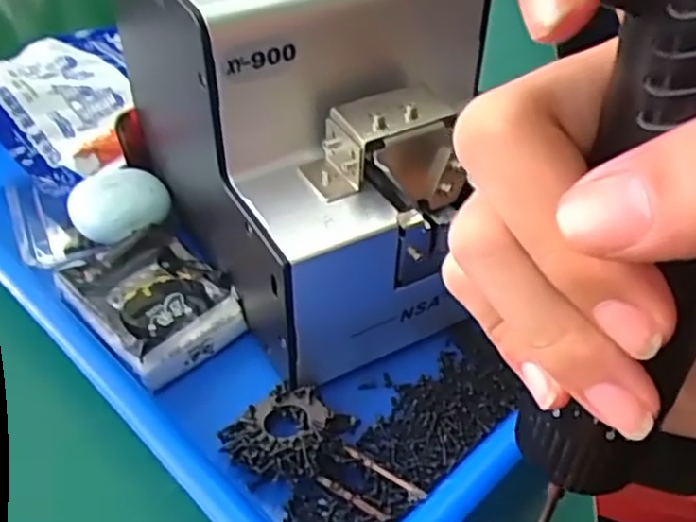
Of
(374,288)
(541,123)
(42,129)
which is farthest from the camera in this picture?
(42,129)

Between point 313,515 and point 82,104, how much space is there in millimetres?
272

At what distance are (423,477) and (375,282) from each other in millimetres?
77

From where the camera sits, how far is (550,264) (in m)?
0.142

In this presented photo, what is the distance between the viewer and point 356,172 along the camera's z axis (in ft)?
0.891

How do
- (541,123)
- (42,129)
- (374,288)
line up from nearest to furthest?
1. (541,123)
2. (374,288)
3. (42,129)

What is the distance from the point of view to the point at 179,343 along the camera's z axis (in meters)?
0.298

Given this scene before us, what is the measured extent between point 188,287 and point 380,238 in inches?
4.04

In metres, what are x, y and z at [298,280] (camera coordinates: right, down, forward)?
(-0.018, 0.007, 0.252)

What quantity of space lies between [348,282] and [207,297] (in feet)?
0.259

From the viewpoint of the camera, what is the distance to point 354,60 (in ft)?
0.913

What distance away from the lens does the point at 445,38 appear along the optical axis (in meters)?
0.295

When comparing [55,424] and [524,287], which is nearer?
[524,287]

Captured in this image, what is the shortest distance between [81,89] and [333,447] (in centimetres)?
26.7

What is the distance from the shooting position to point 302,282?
0.832 feet

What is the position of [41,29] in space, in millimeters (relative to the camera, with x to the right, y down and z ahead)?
(-500, -377, 1156)

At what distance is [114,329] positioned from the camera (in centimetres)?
29.9

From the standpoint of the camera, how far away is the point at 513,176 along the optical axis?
0.461ft

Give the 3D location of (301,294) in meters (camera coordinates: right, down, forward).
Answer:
(-0.017, 0.012, 0.257)

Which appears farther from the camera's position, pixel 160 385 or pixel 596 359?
pixel 160 385

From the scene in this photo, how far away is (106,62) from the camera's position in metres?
0.426

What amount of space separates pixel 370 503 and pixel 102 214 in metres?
0.192

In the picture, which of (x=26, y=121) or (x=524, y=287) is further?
(x=26, y=121)
